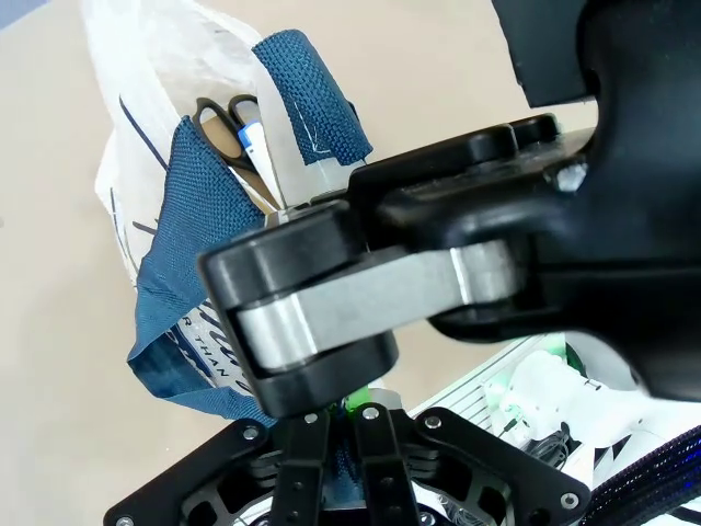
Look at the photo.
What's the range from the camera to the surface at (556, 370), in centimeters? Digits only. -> 66.8
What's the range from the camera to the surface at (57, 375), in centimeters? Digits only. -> 32.2
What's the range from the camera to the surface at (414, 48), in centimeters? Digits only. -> 39.0
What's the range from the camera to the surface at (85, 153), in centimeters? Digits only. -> 30.0
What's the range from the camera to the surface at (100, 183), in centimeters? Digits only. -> 30.7
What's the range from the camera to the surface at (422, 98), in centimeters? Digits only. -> 40.5
